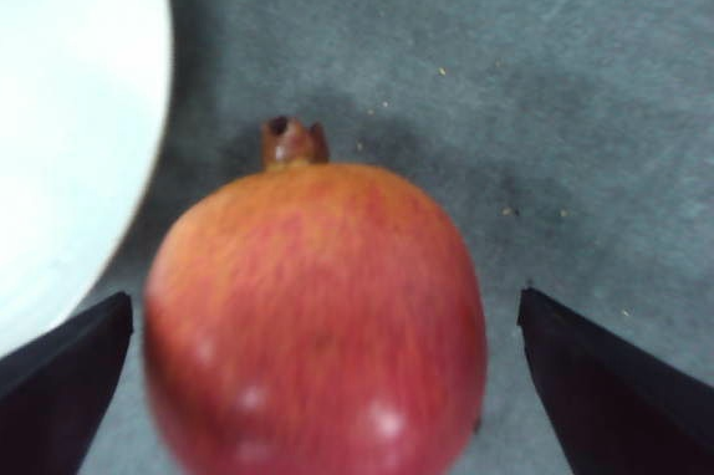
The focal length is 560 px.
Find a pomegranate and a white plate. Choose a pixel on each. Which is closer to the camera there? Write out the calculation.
Pomegranate: pixel (316, 313), depth ≈ 9.4 cm
White plate: pixel (30, 128), depth ≈ 16.8 cm
Compare the depths: 9.4 < 16.8
Answer: pomegranate
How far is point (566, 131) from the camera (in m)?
0.165
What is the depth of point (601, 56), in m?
0.166
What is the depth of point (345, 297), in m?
0.096
